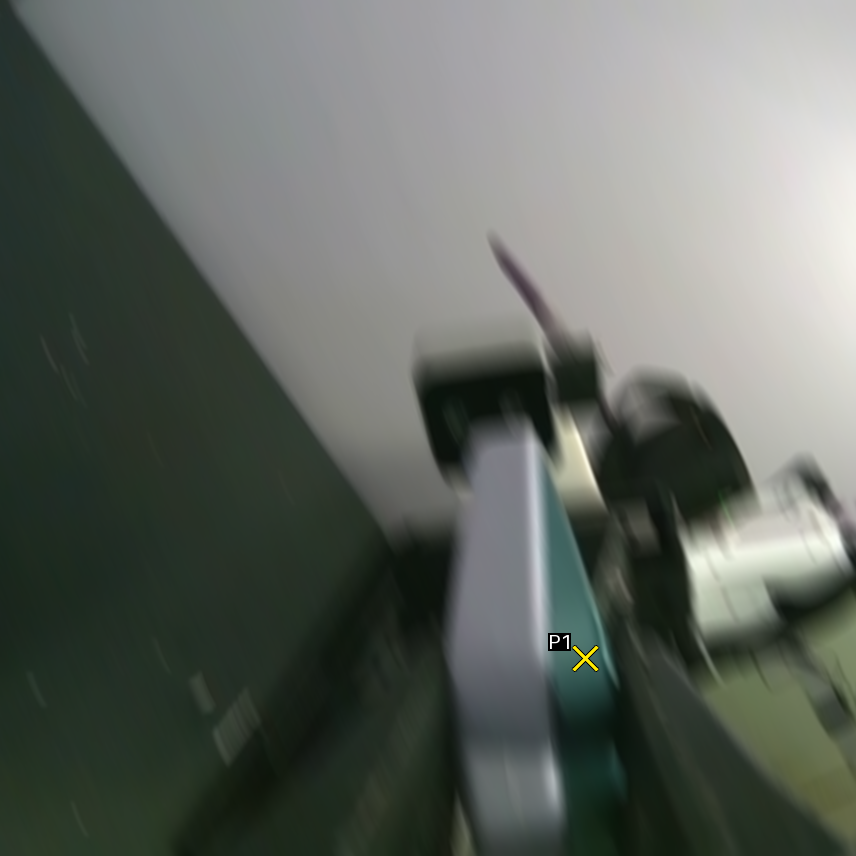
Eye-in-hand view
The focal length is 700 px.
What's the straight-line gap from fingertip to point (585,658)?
~16 mm.
